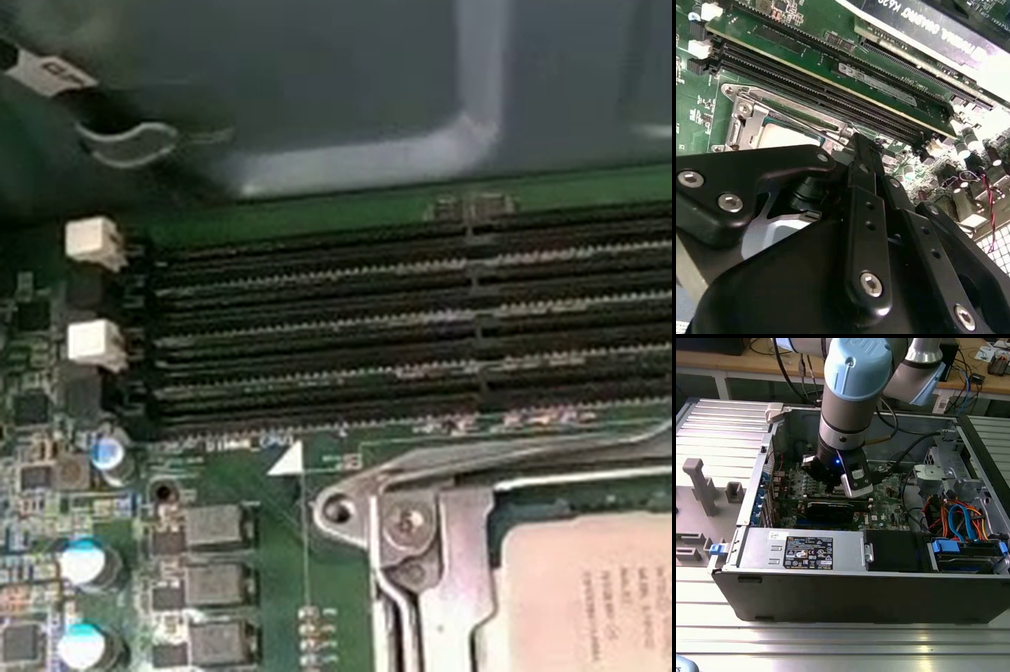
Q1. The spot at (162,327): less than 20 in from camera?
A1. Yep.

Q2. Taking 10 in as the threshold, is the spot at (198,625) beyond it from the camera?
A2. Nope.

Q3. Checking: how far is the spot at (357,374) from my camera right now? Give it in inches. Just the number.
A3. 9

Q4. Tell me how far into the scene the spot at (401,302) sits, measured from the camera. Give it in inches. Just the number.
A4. 9

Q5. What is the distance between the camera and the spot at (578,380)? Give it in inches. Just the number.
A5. 8

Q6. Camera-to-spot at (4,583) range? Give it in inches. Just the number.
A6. 8

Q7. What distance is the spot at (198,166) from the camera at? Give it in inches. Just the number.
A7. 9

